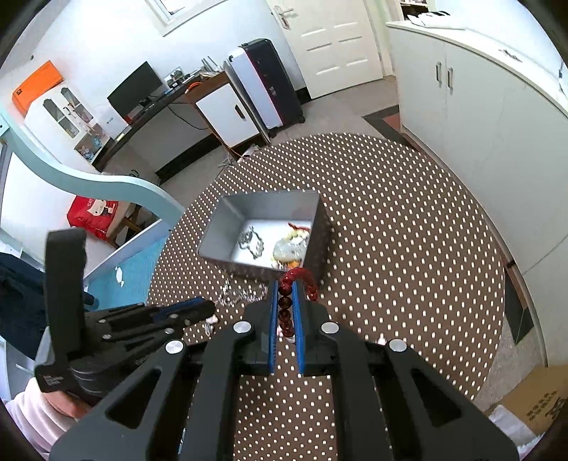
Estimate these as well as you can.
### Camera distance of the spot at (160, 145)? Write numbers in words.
one hundred ninety centimetres

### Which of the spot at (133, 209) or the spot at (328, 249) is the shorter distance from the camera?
the spot at (328, 249)

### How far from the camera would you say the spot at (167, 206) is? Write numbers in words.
seventy-six centimetres

